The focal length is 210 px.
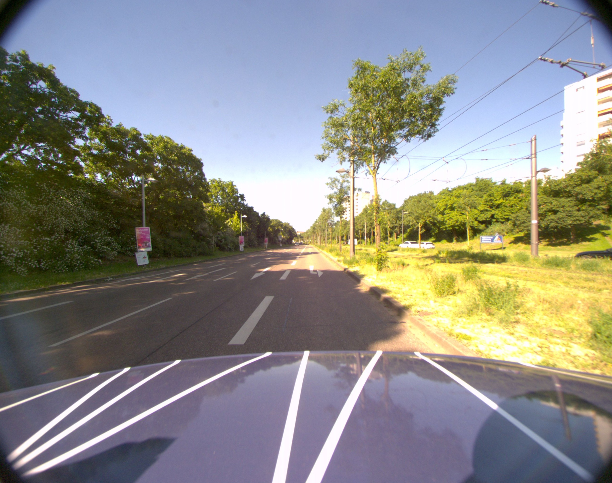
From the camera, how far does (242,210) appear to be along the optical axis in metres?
47.9

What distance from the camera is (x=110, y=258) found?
15.2 m

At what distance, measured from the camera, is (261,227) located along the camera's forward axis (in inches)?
1995

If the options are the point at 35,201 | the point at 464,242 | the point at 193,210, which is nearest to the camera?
the point at 35,201

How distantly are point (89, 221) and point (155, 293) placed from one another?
12.5 meters

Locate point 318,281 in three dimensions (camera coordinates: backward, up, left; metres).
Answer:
(-9.37, -1.62, -0.49)

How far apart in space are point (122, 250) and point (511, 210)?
49.7m

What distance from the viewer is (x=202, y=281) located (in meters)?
10.2

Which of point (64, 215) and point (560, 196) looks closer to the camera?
point (64, 215)

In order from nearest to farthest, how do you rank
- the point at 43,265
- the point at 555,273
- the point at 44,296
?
the point at 44,296, the point at 555,273, the point at 43,265

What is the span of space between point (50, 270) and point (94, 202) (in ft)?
24.1

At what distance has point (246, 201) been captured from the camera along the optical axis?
49.6 metres

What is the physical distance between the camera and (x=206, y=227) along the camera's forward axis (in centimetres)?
3221

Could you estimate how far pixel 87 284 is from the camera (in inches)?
388

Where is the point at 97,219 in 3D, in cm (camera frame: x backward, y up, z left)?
(-1591, 177, 1551)

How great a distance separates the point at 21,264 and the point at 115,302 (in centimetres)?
783

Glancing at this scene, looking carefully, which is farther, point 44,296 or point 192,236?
point 192,236

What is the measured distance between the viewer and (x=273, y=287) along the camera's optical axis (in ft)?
27.1

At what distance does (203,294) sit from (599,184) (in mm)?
36645

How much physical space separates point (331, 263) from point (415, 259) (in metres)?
6.17

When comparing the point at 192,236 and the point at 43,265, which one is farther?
the point at 192,236

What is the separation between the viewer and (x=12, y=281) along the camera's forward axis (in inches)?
360

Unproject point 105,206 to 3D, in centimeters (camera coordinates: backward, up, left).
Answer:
(-1690, 293, 1586)
